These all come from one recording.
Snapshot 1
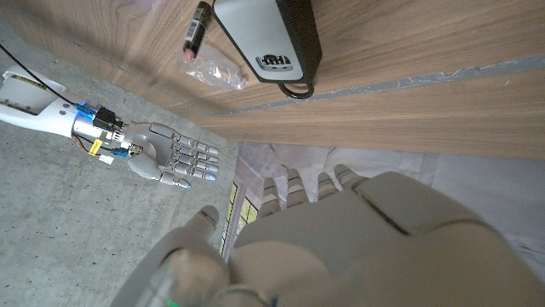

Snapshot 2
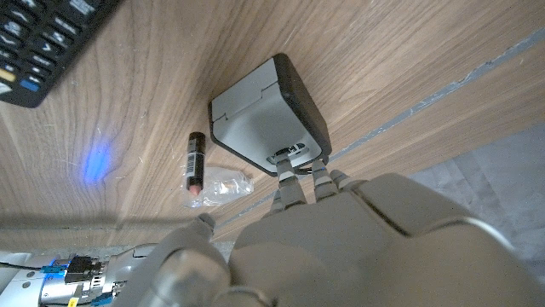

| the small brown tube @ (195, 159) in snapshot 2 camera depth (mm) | 200 |
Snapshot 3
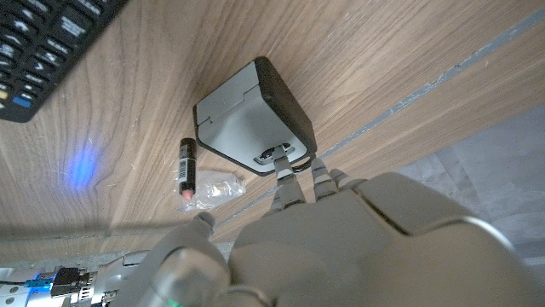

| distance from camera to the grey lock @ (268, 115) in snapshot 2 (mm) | 151 |
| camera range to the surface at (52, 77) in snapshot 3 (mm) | 120 |
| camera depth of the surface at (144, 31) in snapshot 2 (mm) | 127 |
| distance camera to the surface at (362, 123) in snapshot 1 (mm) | 392 |
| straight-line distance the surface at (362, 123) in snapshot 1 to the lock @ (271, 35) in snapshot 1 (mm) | 279 |
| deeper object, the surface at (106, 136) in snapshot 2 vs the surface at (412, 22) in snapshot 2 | surface at (106, 136) in snapshot 2 |
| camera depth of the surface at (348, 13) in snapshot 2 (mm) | 135 |
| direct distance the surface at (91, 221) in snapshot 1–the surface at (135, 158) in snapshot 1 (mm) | 495 |
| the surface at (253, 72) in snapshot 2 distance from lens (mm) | 155 |
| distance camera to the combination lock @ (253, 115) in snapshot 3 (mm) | 154 |
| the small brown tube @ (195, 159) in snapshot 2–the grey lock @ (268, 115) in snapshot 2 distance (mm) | 97 |
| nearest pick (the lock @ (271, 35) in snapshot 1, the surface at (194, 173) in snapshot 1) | lock @ (271, 35) in snapshot 1 |
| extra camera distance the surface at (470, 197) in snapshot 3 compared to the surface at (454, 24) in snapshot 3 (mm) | 194 |
